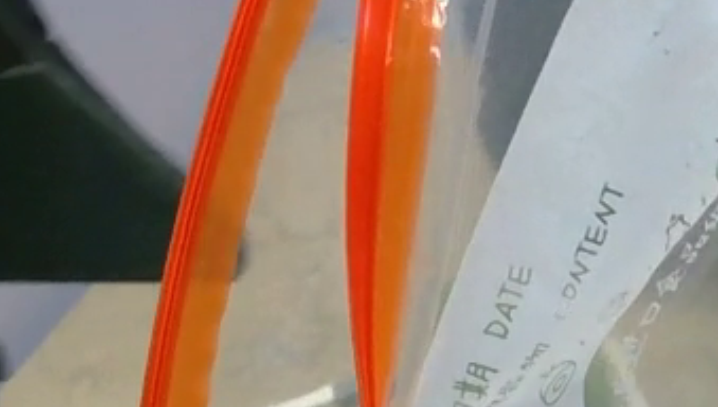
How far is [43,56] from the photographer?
0.730 feet

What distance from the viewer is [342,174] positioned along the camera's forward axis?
760mm

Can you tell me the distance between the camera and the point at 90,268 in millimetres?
224

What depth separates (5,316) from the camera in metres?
0.74

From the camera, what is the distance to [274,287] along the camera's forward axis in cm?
69.4

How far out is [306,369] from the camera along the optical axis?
618mm

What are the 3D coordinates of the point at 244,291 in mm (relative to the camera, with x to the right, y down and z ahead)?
(-87, 68, 706)

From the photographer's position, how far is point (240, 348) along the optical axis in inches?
25.86

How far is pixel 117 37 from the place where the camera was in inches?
31.48

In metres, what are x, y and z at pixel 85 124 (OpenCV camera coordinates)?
(-0.064, -0.018, 0.219)

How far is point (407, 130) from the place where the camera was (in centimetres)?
12.3

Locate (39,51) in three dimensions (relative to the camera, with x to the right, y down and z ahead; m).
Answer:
(-0.076, -0.036, 0.223)
